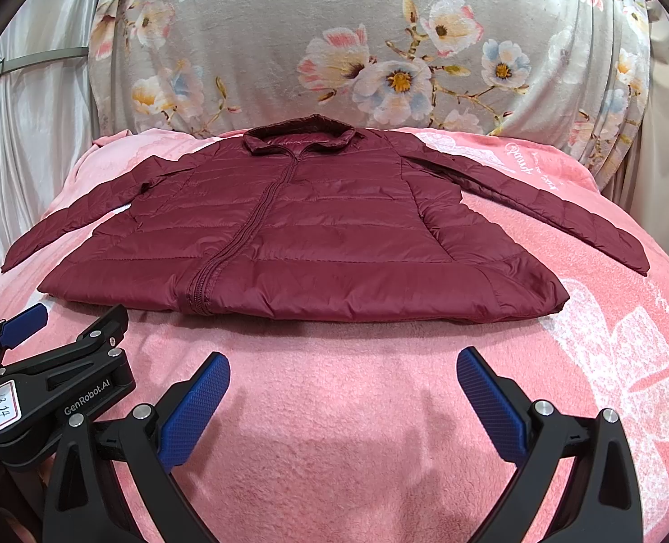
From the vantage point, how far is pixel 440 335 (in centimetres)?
17.8

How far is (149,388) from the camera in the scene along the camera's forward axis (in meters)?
0.137

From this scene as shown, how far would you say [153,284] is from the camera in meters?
0.166

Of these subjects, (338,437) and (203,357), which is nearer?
(338,437)

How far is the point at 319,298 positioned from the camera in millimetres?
162

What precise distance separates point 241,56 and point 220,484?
783 mm

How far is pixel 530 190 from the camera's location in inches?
15.74

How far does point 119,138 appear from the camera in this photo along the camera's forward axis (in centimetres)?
58.3

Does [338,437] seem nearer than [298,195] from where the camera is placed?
Yes

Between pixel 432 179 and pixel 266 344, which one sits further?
pixel 432 179

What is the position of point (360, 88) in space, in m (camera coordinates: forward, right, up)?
(0.595, 0.064, 0.466)

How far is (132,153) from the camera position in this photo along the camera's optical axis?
0.504 meters

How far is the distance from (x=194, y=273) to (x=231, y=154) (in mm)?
430

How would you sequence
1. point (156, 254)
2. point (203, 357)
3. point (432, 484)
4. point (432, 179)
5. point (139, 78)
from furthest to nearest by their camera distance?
point (139, 78), point (432, 179), point (156, 254), point (203, 357), point (432, 484)

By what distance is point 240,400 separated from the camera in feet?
0.463

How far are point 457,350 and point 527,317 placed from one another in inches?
2.58

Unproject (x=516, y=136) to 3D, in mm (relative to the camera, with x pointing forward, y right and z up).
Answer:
(614, 531, 398)

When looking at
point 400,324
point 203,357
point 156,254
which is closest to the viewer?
point 203,357

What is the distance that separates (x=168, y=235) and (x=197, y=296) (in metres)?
0.122

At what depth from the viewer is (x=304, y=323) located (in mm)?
187

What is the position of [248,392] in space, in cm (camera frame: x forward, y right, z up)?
(14.5, -5.0, -7.0)

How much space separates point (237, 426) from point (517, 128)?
2.938 ft

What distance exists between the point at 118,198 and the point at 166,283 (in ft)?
1.174
